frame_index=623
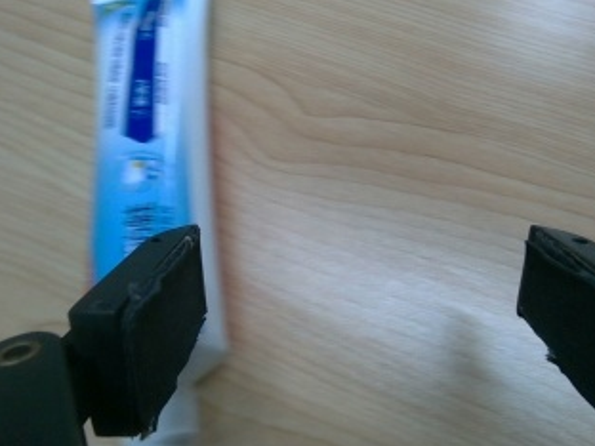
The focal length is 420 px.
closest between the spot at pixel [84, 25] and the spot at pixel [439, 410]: the spot at pixel [439, 410]
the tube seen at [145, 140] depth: 0.14 meters
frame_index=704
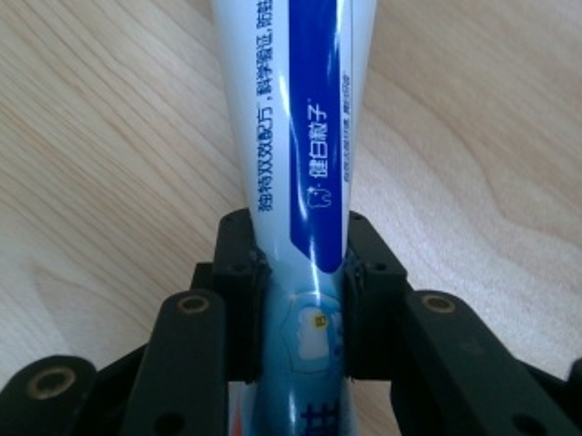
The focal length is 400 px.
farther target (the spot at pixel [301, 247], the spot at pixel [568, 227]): the spot at pixel [568, 227]
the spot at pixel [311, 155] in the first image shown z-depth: 0.17 meters
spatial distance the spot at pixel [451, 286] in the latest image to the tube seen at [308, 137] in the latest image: 0.08 meters
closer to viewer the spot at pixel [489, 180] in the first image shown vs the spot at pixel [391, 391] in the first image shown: the spot at pixel [391, 391] in the first image shown
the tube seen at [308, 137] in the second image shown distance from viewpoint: 0.08 meters
